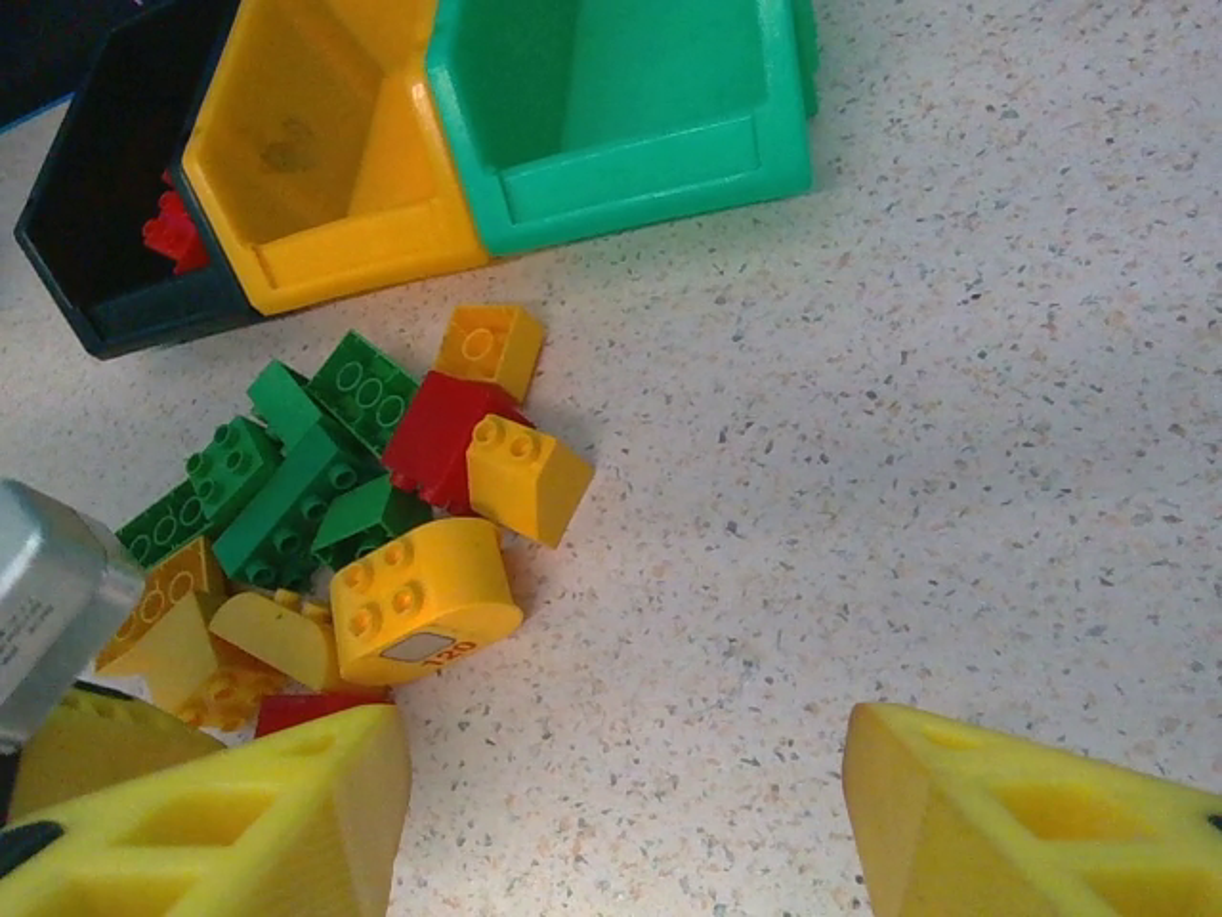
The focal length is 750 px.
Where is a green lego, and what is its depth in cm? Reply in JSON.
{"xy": [358, 383], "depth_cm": 29.7}
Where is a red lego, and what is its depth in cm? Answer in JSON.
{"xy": [426, 453], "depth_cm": 25.7}
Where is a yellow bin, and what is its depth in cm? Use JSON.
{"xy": [316, 161], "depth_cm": 35.6}
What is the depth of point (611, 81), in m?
0.33
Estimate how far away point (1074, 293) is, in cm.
21.5
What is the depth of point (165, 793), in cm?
6.9
